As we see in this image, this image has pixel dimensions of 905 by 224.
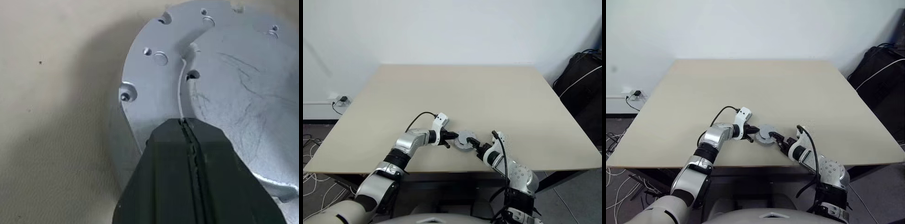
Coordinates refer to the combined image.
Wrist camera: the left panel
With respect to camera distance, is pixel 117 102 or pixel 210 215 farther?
pixel 117 102

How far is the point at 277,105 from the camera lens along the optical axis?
12.0 centimetres

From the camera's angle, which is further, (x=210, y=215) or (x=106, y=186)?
(x=106, y=186)

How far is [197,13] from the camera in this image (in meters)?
0.130

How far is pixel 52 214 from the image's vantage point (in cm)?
11.3

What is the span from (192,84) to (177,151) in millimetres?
41

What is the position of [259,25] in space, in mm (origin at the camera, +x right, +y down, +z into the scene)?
(42, -33, 137)

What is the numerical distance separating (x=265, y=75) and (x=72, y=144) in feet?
0.230

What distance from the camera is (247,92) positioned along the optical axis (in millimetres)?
118

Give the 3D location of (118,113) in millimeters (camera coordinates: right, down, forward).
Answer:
(-9, 0, 109)

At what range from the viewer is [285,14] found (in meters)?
0.197

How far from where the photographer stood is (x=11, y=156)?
115 millimetres

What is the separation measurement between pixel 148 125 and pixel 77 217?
0.038 meters

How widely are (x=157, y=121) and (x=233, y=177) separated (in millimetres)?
41

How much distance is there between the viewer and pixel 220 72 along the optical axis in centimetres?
11.7

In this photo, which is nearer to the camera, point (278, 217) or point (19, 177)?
point (278, 217)

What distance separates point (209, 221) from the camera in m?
0.061
